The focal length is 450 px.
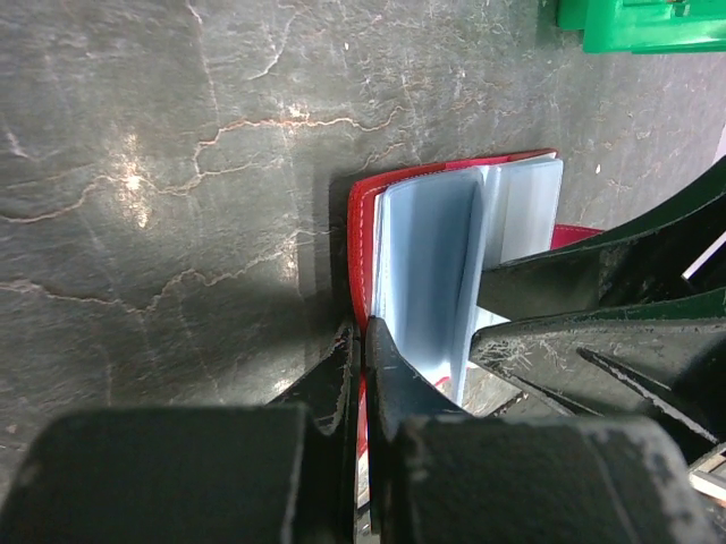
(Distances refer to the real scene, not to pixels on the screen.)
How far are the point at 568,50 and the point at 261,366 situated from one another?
20.7 centimetres

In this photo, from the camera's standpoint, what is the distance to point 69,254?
89 millimetres

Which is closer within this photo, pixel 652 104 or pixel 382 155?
pixel 382 155

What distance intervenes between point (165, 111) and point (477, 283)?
0.14m

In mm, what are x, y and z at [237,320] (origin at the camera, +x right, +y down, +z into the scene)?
(-36, 13, 122)

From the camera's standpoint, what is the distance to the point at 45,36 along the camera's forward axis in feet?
0.25

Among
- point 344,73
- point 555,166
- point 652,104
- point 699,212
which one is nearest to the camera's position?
point 344,73

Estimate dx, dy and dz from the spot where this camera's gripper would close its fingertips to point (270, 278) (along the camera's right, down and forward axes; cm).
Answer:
(-2.6, -1.8, -2.3)

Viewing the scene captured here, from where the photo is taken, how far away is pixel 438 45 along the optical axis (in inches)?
5.86

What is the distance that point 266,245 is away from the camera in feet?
0.40

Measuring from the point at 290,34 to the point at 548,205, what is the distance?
0.16 m

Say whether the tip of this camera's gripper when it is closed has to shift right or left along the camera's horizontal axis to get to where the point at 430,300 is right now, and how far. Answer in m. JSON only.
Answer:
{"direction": "right", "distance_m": 0.025}

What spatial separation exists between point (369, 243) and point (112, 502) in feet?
0.36

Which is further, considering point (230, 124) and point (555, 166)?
point (555, 166)

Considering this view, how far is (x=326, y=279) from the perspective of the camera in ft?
0.47

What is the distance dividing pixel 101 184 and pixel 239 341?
54 millimetres

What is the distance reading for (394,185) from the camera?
13.8 cm

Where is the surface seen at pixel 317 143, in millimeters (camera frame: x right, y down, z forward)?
(-15, -36, 125)

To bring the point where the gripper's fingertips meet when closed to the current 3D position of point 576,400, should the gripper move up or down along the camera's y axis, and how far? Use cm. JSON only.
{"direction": "down", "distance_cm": 2.5}

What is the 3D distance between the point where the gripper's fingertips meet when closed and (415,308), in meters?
0.03

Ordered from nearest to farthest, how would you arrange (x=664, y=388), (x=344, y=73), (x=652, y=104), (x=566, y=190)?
(x=344, y=73) < (x=664, y=388) < (x=566, y=190) < (x=652, y=104)

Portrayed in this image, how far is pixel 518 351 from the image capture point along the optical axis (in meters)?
0.15

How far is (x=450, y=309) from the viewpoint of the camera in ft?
0.61

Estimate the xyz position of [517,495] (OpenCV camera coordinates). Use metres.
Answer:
(0.010, 0.015, 0.030)

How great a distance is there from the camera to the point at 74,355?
0.10m

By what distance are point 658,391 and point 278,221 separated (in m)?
0.13

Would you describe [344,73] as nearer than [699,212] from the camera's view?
Yes
